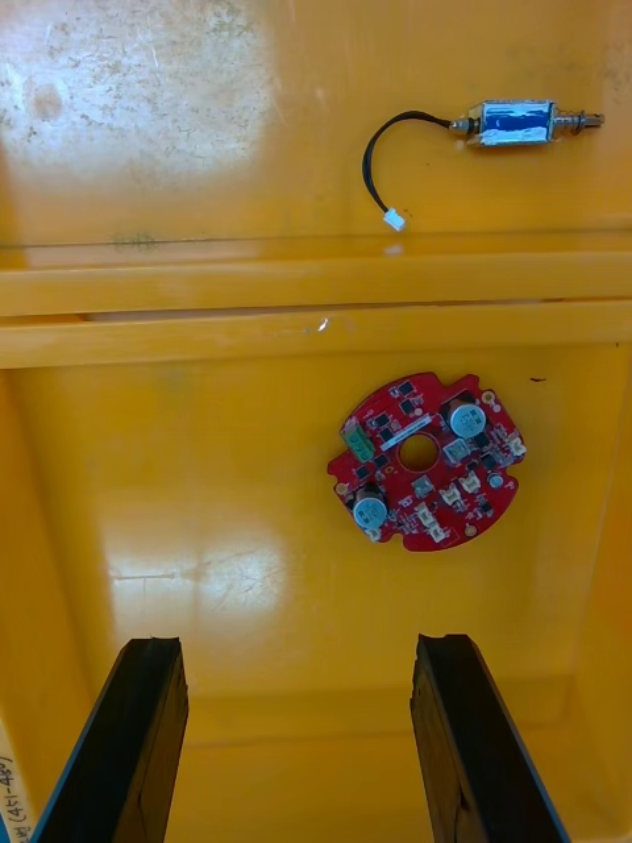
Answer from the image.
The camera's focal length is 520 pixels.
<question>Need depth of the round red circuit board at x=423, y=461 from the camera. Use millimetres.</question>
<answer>Roughly 262mm</answer>
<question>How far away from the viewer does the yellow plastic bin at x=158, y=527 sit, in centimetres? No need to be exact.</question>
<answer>Roughly 27cm</answer>
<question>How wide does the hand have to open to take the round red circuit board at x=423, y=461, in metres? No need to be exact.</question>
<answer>Roughly 0.09m</answer>
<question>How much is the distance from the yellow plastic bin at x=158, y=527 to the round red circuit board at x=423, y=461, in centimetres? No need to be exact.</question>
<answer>Roughly 14cm</answer>
